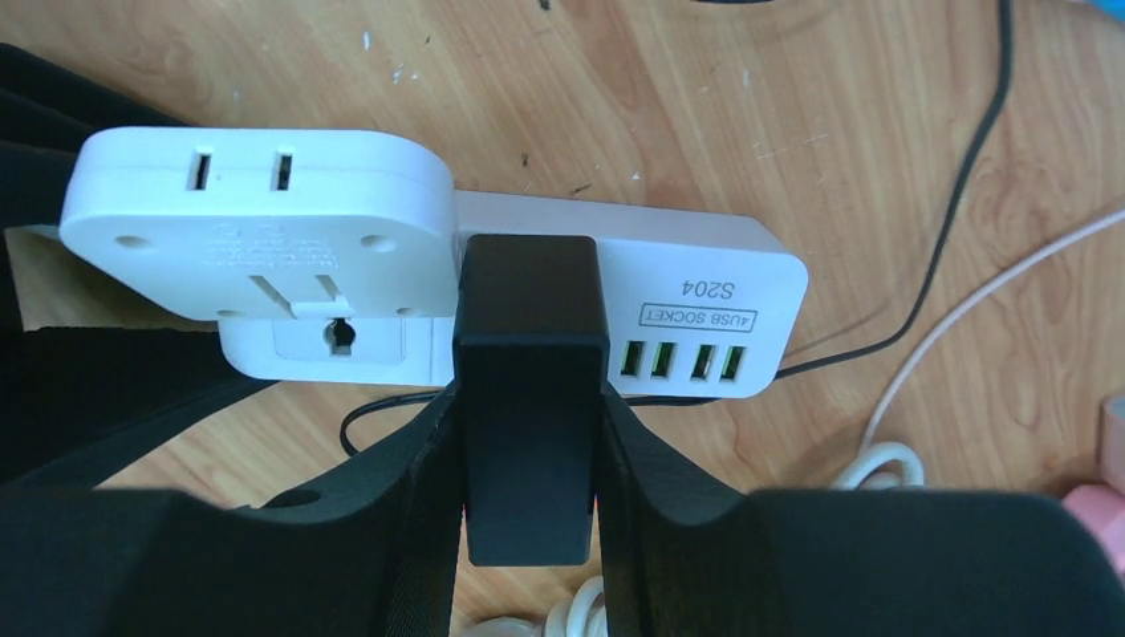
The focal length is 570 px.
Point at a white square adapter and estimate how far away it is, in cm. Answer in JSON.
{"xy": [341, 315], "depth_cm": 13.7}
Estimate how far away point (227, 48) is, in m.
0.144
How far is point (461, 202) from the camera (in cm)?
15.6
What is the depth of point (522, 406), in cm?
11.5
